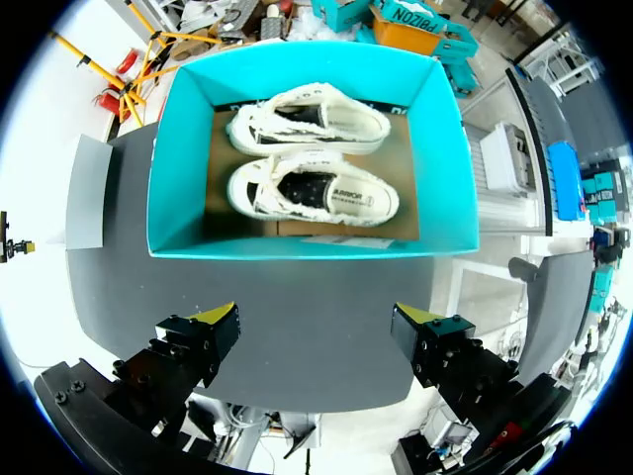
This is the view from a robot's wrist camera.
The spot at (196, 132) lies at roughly 28.0 cm from the camera.
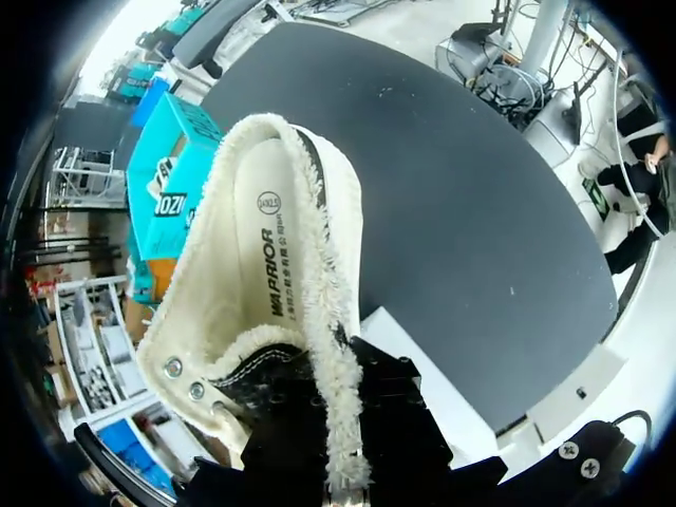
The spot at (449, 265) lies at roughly 29.8 cm from the camera.
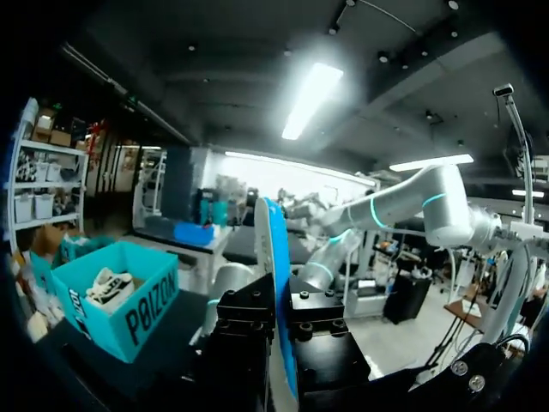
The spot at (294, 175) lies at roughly 507.5 cm from the camera.
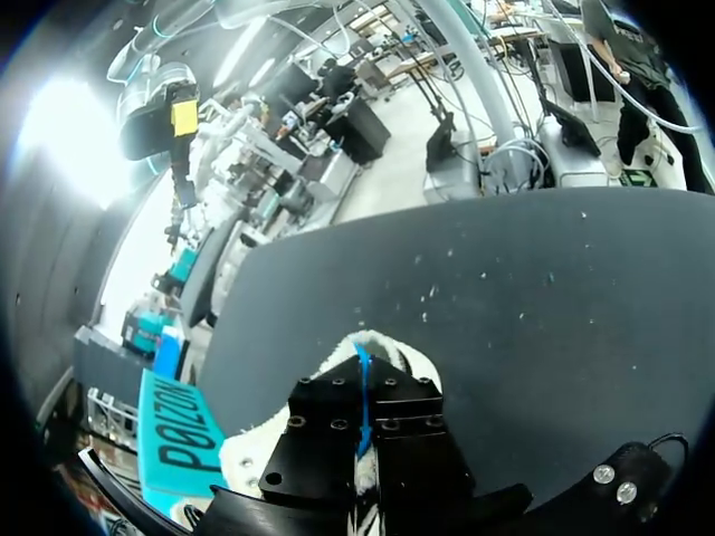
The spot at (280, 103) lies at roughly 161.5 cm from the camera.
